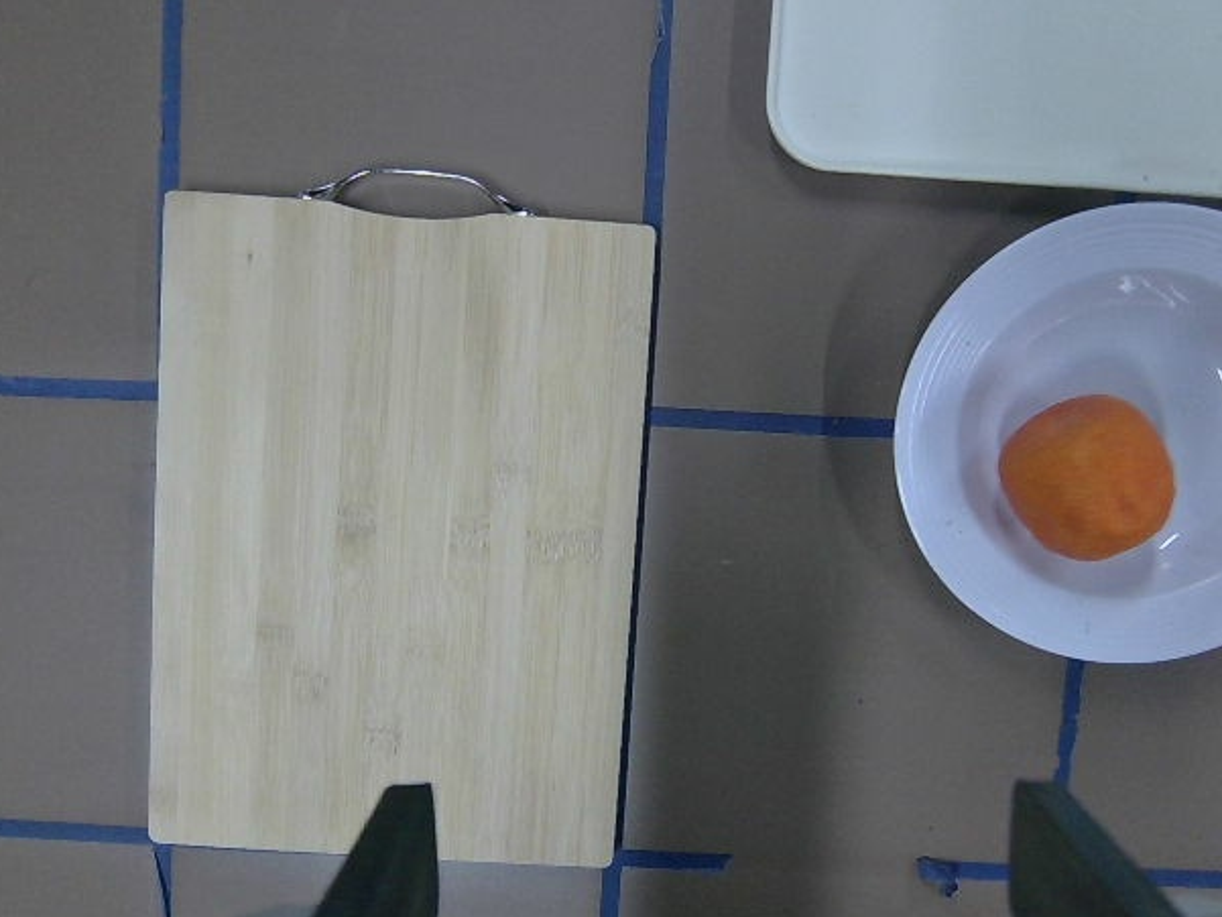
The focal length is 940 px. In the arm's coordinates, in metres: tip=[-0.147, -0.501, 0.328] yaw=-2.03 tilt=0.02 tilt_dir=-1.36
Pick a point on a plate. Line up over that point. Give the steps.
Plate: pixel (1149, 303)
Going straight down, the gripper lands at: (654, 522)
Gap right in the picture ≈ 0.247 m
Gap up in the picture ≈ 0.109 m
Picture right, in the arm's axes = (cos(yaw), sin(yaw)) = (cos(-2.03), sin(-2.03)) = (-0.443, -0.896)
Picture up, in the arm's axes = (-sin(yaw), cos(yaw)) = (0.896, -0.443)
Move = gap right × picture right + gap up × picture up = 0.247 × (-0.443, -0.896) + 0.109 × (0.896, -0.443) = (-0.012, -0.270) m
Target = tip + move = (-0.147, -0.501) + (-0.012, -0.270) = (-0.159, -0.771) m
Length of the move = √((-0.012)² + (-0.270)²) = 0.270 m
Lined up before the move (within 0.02 m)? 0.270 ≥ 0.02, so no
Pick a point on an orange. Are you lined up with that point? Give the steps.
Orange: pixel (1086, 470)
Going straight down, the gripper lands at: (654, 522)
Gap right in the picture ≈ 0.207 m
Gap up in the picture ≈ 0.029 m
Picture right, in the arm's axes = (cos(yaw), sin(yaw)) = (cos(-2.03), sin(-2.03)) = (-0.443, -0.896)
Picture up, in the arm's axes = (-sin(yaw), cos(yaw)) = (0.896, -0.443)
Move = gap right × picture right + gap up × picture up = 0.207 × (-0.443, -0.896) + 0.029 × (0.896, -0.443) = (-0.066, -0.198) m
Target = tip + move = (-0.147, -0.501) + (-0.066, -0.198) = (-0.213, -0.699) m
Length of the move = √((-0.066)² + (-0.198)²) = 0.209 m
Lined up (within 0.02 m)? 0.209 ≥ 0.02, so no
